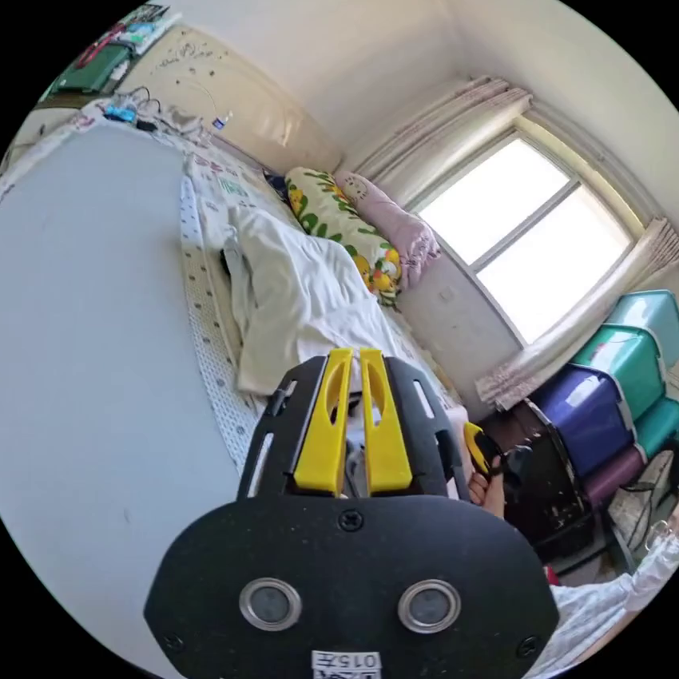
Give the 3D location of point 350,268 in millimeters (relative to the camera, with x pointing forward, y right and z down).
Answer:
(502, 23, -165)

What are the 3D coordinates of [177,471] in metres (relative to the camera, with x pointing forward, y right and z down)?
(0.130, -0.128, 0.100)

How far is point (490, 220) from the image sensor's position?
1.271m

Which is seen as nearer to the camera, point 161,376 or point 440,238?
point 161,376

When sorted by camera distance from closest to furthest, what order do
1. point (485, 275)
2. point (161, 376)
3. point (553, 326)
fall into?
point (161, 376)
point (553, 326)
point (485, 275)

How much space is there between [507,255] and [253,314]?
165.7 centimetres

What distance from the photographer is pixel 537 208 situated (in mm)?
1064

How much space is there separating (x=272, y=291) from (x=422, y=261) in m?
1.095

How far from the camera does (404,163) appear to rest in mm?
1296

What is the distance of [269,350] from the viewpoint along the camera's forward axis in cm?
27.3

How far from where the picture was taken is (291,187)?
1111mm

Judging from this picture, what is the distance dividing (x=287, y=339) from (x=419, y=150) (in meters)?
1.809

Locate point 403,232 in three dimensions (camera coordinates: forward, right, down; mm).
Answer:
(996, 306, -522)

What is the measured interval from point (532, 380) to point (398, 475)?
1.269m

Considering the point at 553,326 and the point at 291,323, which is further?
the point at 553,326

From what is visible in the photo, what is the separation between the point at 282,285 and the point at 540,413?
102.8cm

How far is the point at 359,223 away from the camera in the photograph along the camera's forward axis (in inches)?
39.05

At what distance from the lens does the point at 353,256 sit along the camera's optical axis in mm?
942

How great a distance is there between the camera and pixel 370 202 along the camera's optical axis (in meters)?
1.084

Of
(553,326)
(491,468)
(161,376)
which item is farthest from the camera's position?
(553,326)

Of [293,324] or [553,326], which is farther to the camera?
[553,326]

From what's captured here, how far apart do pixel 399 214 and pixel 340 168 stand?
1100 millimetres

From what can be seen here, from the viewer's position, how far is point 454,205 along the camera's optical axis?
4.643 feet
